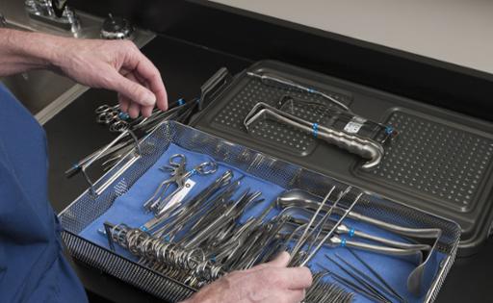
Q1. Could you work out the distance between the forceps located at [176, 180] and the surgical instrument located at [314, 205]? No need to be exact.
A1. about 0.2 m

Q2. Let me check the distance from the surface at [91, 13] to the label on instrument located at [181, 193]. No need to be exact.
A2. about 0.6 m

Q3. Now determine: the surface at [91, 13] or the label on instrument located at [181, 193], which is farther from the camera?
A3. the surface at [91, 13]

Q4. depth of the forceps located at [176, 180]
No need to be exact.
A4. about 1.4 m

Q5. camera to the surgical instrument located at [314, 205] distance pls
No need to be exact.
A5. about 1.4 m

